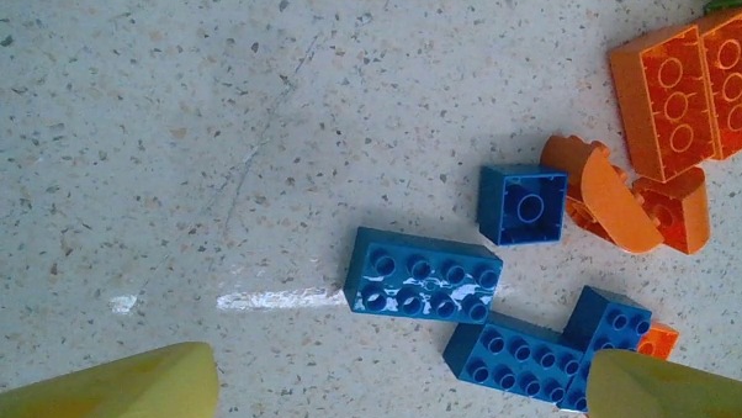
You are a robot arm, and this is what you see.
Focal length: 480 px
Q: For moving the small blue brick located at (523, 204) to the blue two-by-four brick located at (423, 278), state the direction in the image: up or down.
A: down
Q: is the small blue brick located at (523, 204) sitting to the right of the fingers?
A: yes
Q: Say the robot moves its gripper 15 cm forward in the direction it's pointing. Would the fingertips end up past where they'd be level with the blue two-by-four brick located at (423, 278)?
A: yes
